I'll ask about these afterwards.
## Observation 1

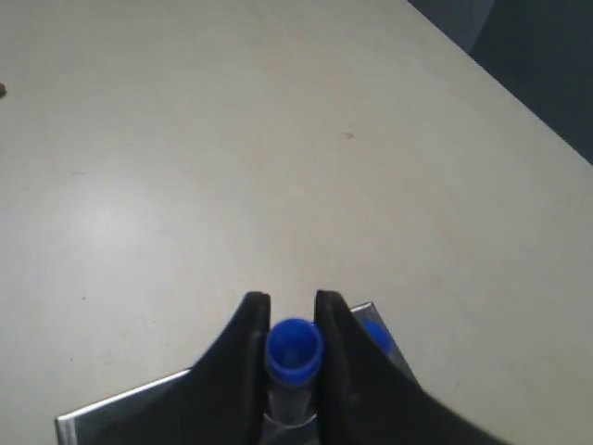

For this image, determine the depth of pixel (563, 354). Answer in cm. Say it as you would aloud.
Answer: Twenty-seven centimetres.
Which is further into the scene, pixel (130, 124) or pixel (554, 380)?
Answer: Pixel (130, 124).
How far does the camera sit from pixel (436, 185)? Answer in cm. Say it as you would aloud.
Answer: Thirty-five centimetres.
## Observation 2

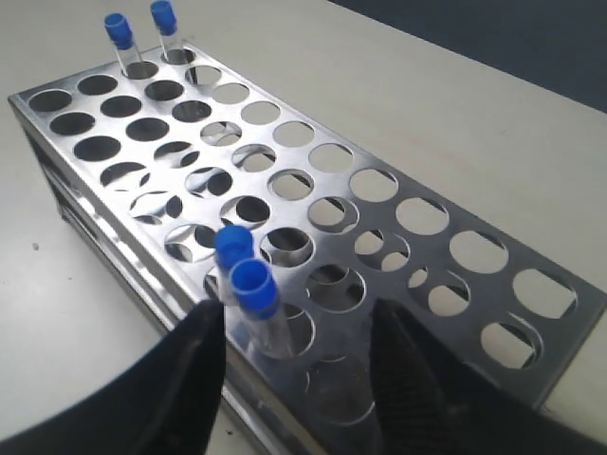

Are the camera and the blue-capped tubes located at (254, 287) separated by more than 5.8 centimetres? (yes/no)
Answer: Yes.
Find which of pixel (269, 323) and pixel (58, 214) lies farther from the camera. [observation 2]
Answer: Pixel (58, 214).
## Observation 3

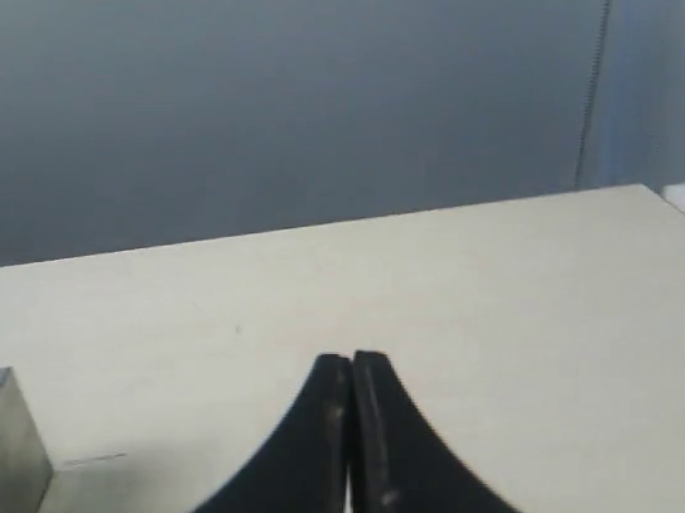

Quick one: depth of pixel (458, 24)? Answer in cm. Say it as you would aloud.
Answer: Eighty-five centimetres.
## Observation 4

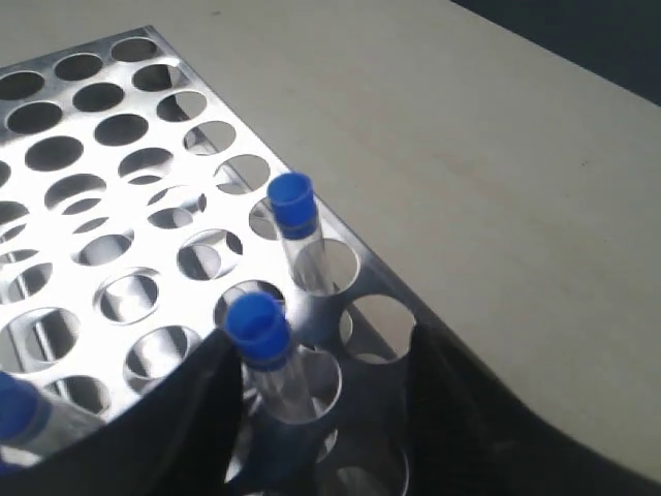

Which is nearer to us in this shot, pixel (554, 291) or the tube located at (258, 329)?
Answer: The tube located at (258, 329).
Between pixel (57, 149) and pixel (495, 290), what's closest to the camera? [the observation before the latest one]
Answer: Pixel (495, 290).
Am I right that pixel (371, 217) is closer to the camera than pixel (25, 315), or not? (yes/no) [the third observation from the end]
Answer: Yes.
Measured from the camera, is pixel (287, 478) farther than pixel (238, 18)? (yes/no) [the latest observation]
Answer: No.
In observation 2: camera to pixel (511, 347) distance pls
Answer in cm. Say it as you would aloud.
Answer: Twenty-five centimetres.
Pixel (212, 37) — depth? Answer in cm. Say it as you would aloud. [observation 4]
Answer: Forty-four centimetres.
